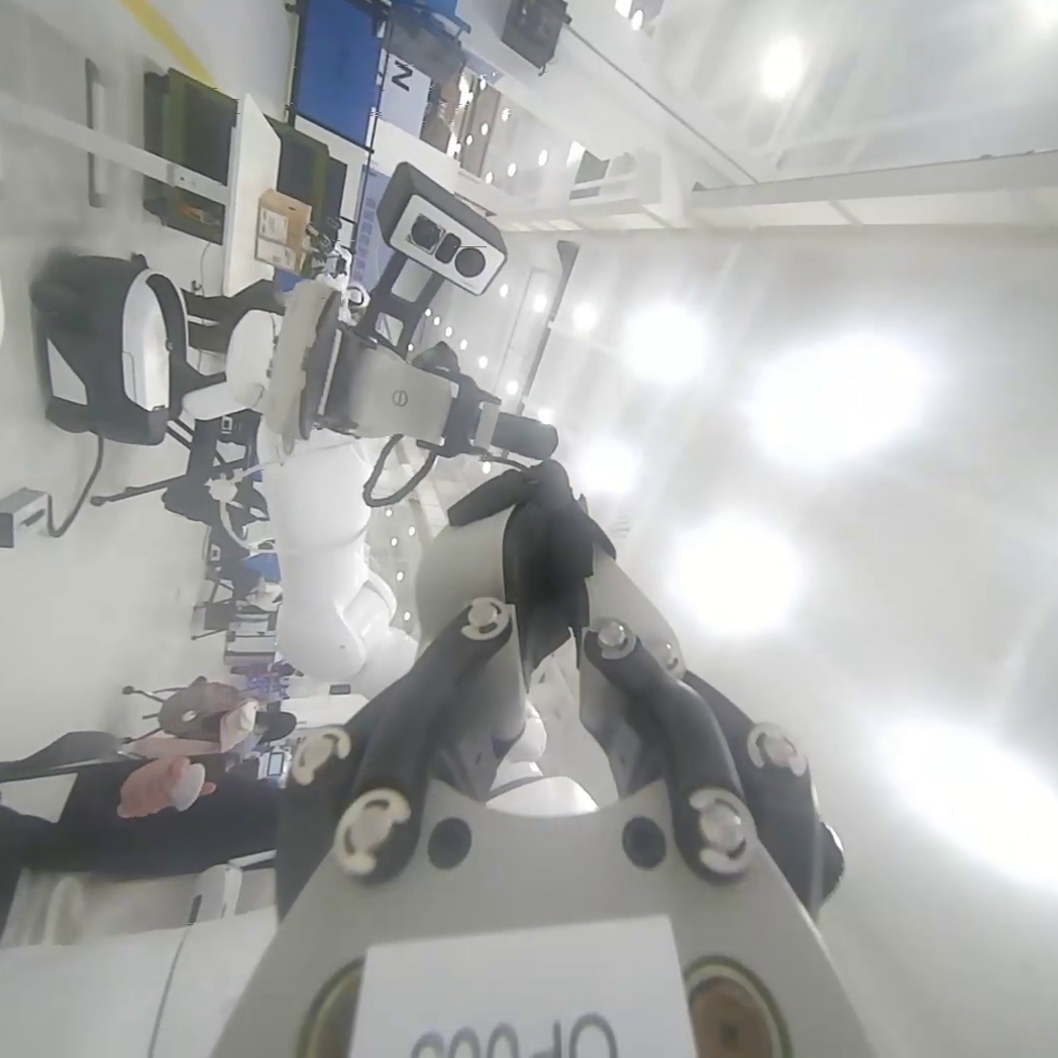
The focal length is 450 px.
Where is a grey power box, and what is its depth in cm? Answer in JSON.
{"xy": [24, 512], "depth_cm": 163.2}
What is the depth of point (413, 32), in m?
4.672
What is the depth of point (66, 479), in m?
1.972
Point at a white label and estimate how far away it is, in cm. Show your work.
Location: (571, 989)
Edges: (361, 987), (682, 987)
Apparent size = 682 − 361 = 321 px
Actual size ≈ 3.4 cm
Depth = focal length × actual size ÷ apparent size = 450 × 3.4 ÷ 321 = 4.8 cm
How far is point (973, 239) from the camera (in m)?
4.083
